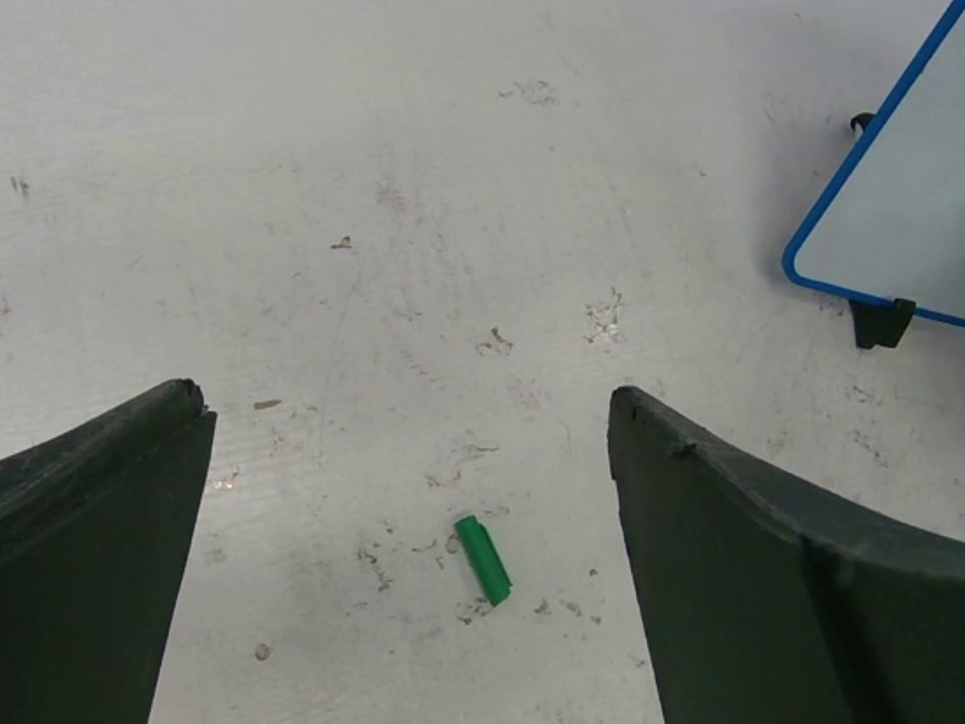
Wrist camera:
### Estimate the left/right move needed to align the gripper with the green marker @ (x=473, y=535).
2.5 centimeters to the right

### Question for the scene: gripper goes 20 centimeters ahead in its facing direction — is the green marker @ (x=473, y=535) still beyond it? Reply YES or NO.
NO

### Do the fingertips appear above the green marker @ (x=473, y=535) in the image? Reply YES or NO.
YES

